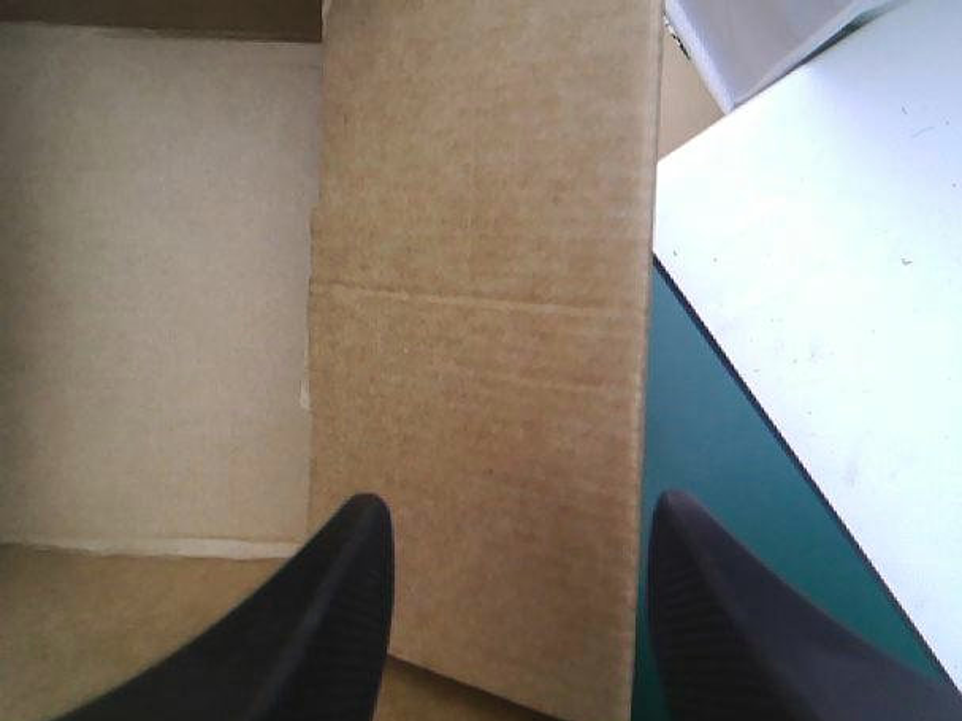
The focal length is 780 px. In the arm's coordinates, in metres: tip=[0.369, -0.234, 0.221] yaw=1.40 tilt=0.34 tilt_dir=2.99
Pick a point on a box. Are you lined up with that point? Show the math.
Box: pixel (152, 141)
Where the gripper would land: (510, 427)
Gap right in the picture ≈ -0.122 m
Gap up in the picture ≈ 0.095 m
Picture right, in the arm's axes = (cos(yaw), sin(yaw)) = (cos(1.40), sin(1.40)) = (0.170, 0.985)
Picture up, in the arm's axes = (-sin(yaw), cos(yaw)) = (-0.985, 0.170)
Move = gap right × picture right + gap up × picture up = -0.122 × (0.170, 0.985) + 0.095 × (-0.985, 0.170) = (-0.114, -0.104) m
Target = tip + move = (0.369, -0.234) + (-0.114, -0.104) = (0.255, -0.338) m
Distance to move = √((-0.114)² + (-0.104)²) = 0.154 m
Lined up (within 0.02 m)? 0.154 ≥ 0.02, so no
